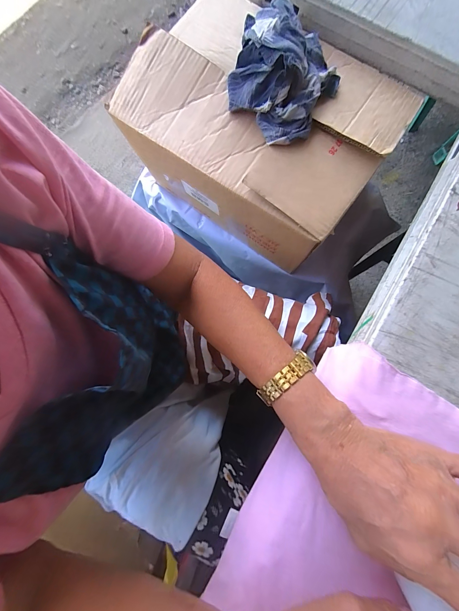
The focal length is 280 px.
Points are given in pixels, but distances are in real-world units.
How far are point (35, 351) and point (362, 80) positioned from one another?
0.500 m

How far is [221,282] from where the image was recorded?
0.278 meters

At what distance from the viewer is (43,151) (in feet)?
0.505

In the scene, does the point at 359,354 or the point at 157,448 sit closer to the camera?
the point at 359,354

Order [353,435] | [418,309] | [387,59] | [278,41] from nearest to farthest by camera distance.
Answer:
[353,435]
[418,309]
[278,41]
[387,59]

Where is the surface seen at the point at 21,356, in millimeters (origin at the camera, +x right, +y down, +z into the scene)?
(-116, 27, 164)

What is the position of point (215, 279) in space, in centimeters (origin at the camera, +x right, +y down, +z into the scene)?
(-1.2, -2.9, 27.7)

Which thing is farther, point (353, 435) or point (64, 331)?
point (353, 435)

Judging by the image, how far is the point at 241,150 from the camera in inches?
14.20

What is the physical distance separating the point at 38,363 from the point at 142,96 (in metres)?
0.393

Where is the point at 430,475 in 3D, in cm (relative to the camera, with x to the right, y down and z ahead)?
(13.3, 11.0, 18.6)

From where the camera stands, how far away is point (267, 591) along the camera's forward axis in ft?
0.766

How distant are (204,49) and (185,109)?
113 mm

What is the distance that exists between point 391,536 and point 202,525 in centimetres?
27.9

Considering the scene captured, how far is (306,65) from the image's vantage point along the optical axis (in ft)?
1.042

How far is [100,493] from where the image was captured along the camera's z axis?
0.421 m

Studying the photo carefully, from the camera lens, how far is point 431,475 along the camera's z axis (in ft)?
0.609

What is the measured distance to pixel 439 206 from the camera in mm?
289

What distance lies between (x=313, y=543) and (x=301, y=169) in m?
0.389

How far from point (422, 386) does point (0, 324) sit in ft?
1.070

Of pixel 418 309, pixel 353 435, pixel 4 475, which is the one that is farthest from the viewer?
pixel 418 309

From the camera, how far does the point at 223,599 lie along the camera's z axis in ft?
0.815

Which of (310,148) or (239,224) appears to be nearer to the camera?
(310,148)
